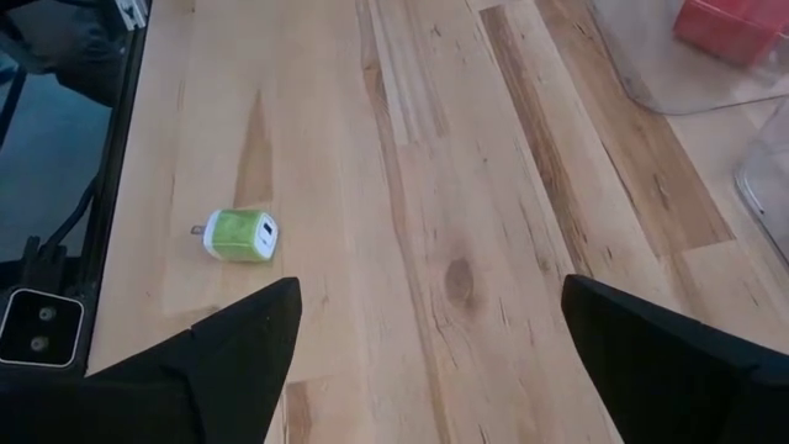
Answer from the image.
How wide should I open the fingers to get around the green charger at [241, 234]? The estimated width of the green charger at [241, 234] is 4.5 cm.
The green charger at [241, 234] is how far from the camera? The green charger at [241, 234] is at a depth of 24.6 cm.
